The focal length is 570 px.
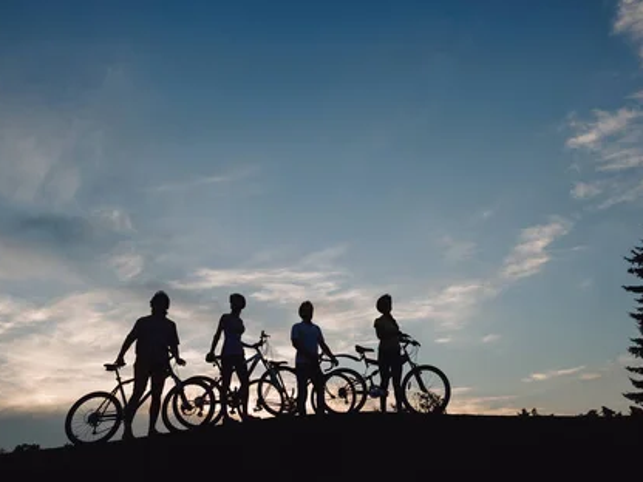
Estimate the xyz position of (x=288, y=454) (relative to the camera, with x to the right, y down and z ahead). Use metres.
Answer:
(-0.55, 3.44, 9.18)

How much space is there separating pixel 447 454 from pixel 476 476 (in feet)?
3.43

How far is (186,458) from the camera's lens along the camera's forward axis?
913 cm

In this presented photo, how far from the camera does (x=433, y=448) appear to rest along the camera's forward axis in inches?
365

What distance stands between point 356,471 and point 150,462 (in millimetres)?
3278

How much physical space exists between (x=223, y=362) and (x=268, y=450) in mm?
2838

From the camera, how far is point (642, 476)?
7.90 m

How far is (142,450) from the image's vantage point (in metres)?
9.80

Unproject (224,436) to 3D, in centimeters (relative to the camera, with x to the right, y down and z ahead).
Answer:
(-180, 362, 1050)

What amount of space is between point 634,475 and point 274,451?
5.16 meters

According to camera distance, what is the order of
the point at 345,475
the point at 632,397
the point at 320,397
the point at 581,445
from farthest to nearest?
1. the point at 632,397
2. the point at 320,397
3. the point at 581,445
4. the point at 345,475

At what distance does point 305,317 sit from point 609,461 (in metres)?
6.31

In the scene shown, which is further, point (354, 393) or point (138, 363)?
point (354, 393)

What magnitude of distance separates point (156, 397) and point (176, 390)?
0.57 meters

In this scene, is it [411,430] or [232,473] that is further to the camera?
[411,430]

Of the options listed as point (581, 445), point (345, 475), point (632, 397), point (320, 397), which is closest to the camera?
point (345, 475)

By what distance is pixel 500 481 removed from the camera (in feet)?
25.2

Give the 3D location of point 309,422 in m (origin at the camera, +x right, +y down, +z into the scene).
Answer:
(-0.25, 3.66, 11.54)

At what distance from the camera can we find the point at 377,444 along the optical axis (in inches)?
379

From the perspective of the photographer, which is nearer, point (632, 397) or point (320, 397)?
point (320, 397)

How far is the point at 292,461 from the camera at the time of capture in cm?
886

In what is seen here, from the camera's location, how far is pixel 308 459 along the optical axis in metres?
8.90

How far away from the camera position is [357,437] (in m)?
10.1
